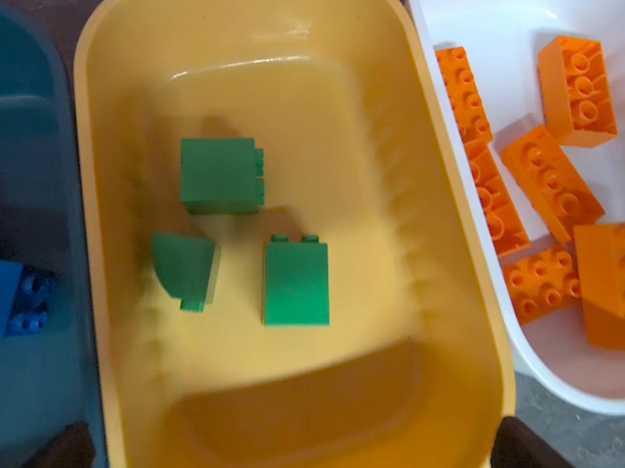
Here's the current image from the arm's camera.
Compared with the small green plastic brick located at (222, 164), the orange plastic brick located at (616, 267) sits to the right in the photo.
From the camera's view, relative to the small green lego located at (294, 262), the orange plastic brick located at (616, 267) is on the right.
